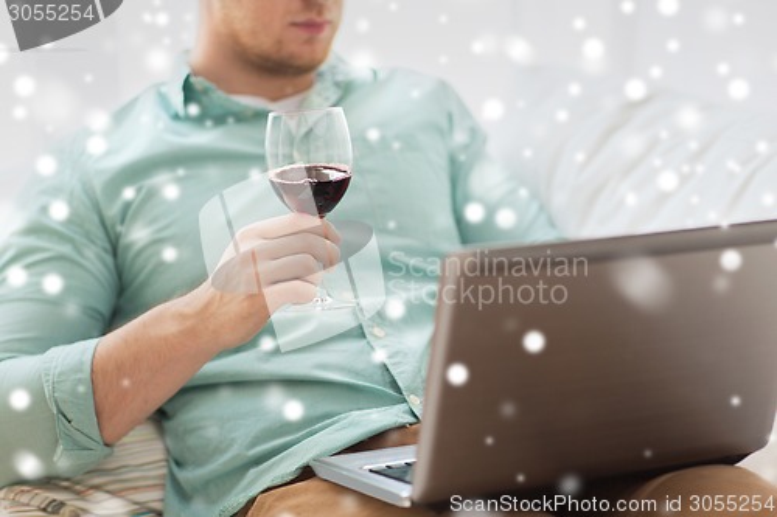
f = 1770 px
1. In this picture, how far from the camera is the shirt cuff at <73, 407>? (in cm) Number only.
166.2
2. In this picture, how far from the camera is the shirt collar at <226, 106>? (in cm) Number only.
193.1
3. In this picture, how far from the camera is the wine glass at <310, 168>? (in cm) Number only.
161.6
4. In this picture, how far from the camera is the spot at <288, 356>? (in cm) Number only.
175.4
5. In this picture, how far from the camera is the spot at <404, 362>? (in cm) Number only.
177.0
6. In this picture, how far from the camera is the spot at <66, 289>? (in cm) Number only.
175.3
